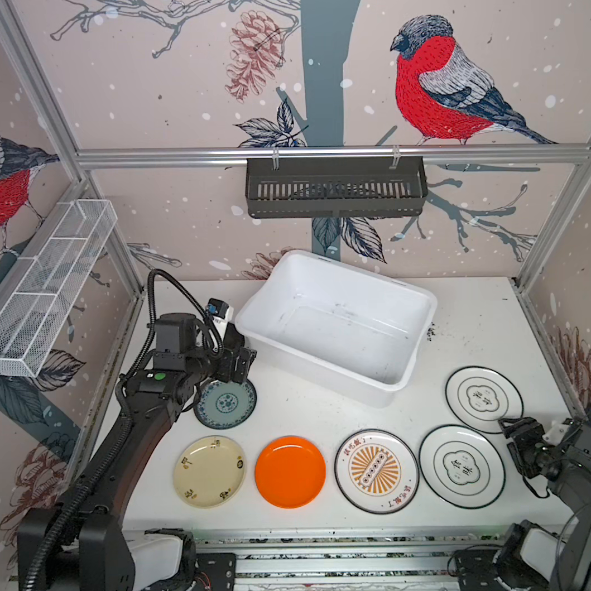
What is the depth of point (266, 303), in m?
1.02
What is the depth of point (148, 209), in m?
1.08
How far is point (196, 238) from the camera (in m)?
1.16
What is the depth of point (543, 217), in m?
1.10
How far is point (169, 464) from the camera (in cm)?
88.9
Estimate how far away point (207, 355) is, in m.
0.72
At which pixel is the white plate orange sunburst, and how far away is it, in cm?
(376, 469), 86.9 cm
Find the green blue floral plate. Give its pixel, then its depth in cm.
(219, 405), 97.5 cm
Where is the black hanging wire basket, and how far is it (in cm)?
(318, 187), 107.1 cm
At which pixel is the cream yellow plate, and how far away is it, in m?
(210, 468), 0.876 m
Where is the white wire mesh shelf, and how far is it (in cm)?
(57, 259), 85.4 cm
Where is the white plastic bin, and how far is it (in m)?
(352, 329), 1.128 m
